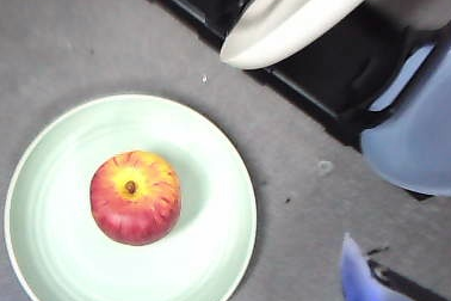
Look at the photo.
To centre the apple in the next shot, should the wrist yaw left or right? left
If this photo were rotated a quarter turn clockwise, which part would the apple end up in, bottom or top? top
